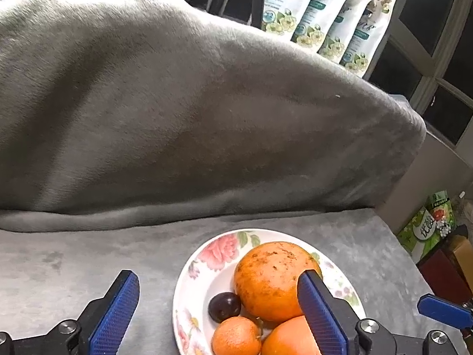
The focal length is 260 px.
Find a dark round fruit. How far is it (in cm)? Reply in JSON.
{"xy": [224, 307], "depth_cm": 18.7}
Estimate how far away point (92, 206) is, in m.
0.230
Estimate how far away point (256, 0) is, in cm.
22.1
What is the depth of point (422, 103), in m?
1.388
